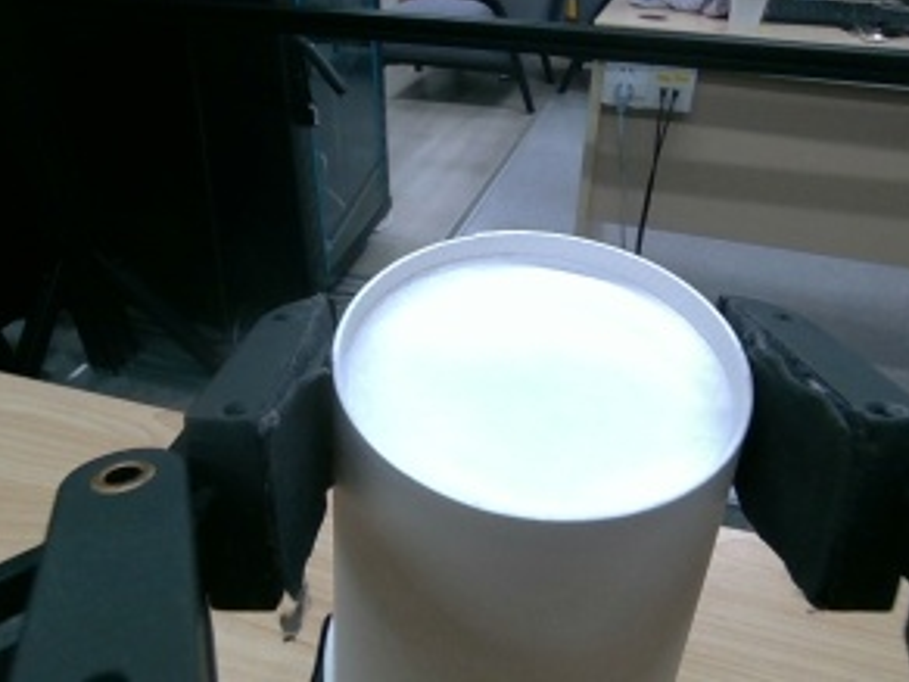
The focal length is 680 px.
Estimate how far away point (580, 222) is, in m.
1.521
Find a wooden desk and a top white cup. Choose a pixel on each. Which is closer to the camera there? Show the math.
Wooden desk: at (873, 169), depth ≈ 126.9 cm
Top white cup: at (540, 403), depth ≈ 8.4 cm
Comparison: 8.4 < 126.9
Closer to the camera: top white cup
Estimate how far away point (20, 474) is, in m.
0.446
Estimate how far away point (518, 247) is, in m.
0.108
